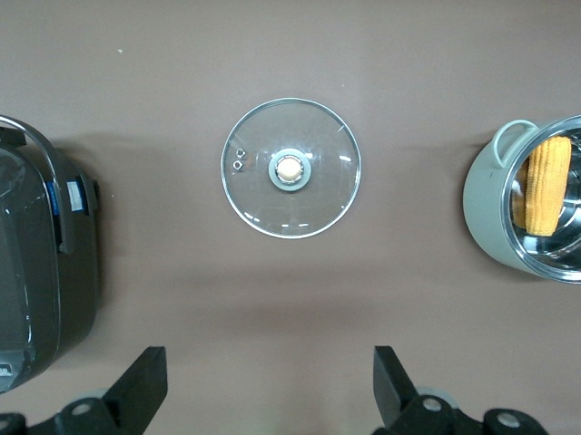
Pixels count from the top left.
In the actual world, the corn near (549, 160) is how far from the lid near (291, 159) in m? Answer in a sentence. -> My estimate is 0.386 m.
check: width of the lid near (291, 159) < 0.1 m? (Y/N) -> N
